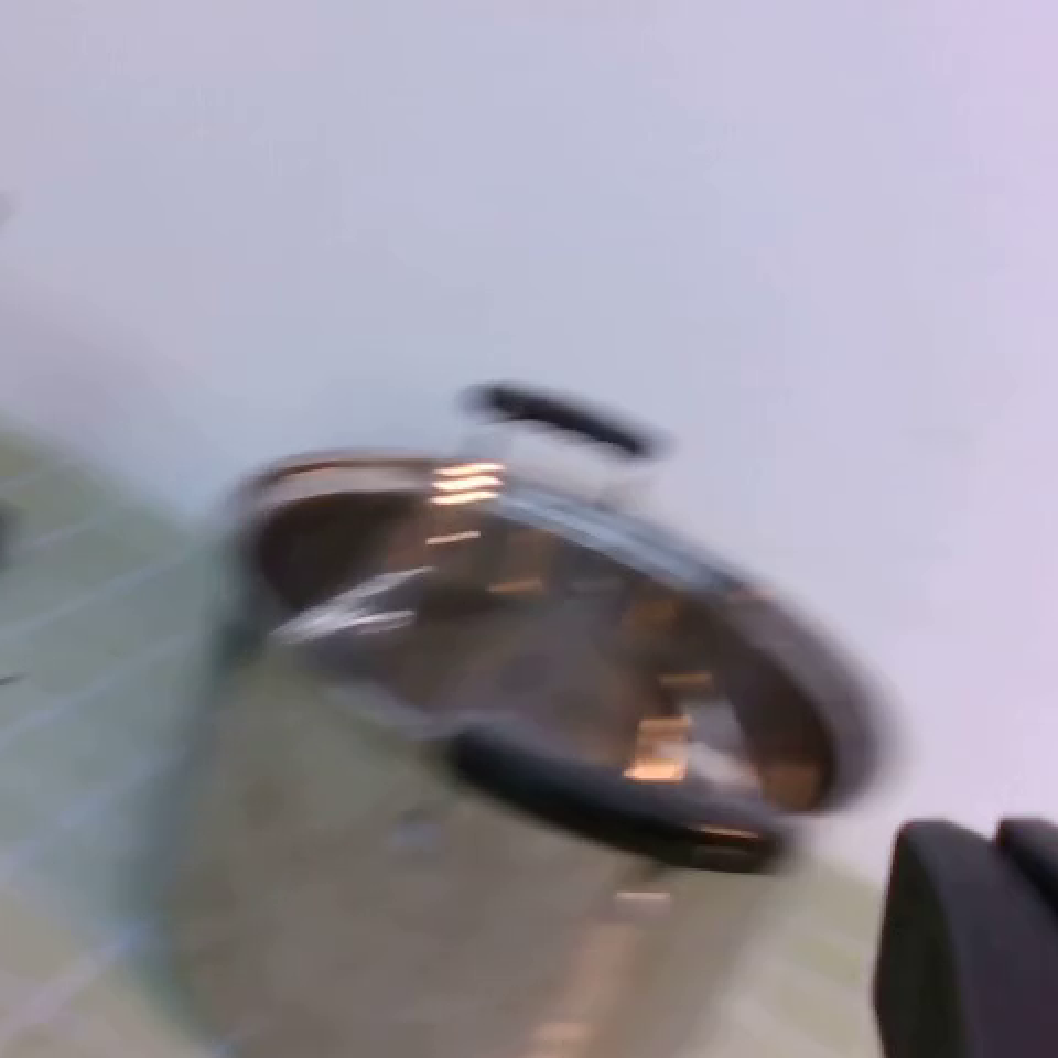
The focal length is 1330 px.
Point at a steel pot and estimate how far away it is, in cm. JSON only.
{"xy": [519, 743], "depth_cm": 30.0}
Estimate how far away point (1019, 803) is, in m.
0.58
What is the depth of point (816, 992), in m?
0.52
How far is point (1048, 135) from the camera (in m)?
0.49
